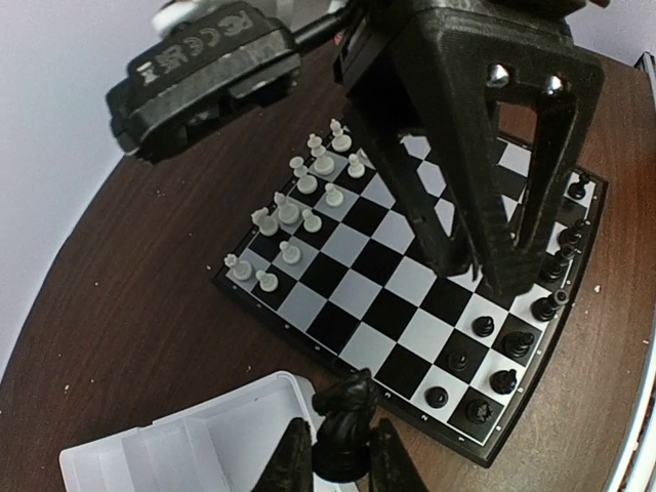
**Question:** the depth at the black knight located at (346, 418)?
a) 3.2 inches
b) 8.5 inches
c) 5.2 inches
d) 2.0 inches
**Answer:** a

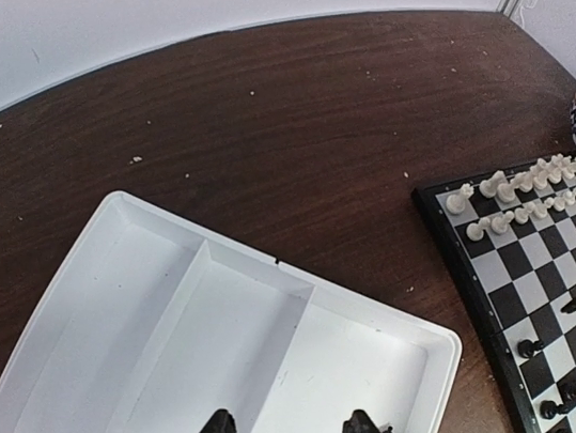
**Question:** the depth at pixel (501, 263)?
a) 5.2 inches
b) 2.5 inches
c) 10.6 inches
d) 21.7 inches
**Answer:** c

